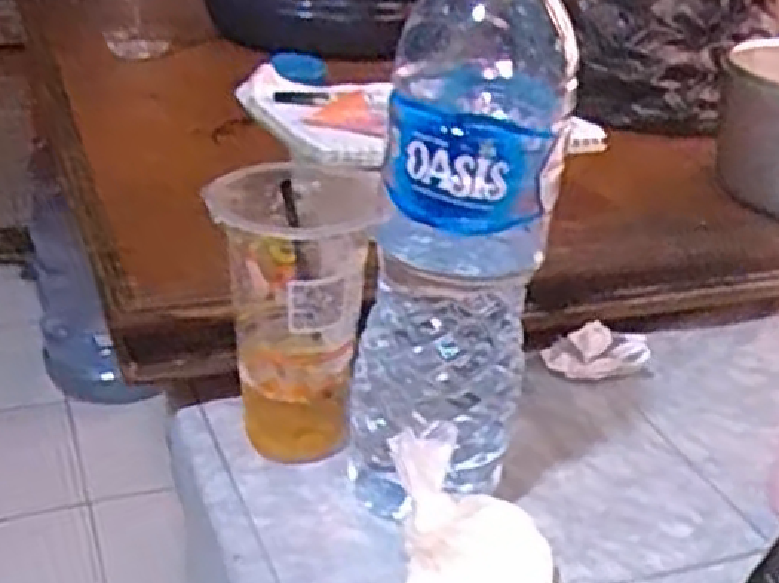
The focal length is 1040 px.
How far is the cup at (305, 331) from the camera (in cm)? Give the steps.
Opposite edges: (267, 162), (320, 460)
Real size ≈ 17.6 cm
Size in the image = √((320 − 267)² + (460 − 162)²) = 303 px
Depth = focal length × real size ÷ size in the image = 1040 × 17.6 ÷ 303 = 60.4 cm
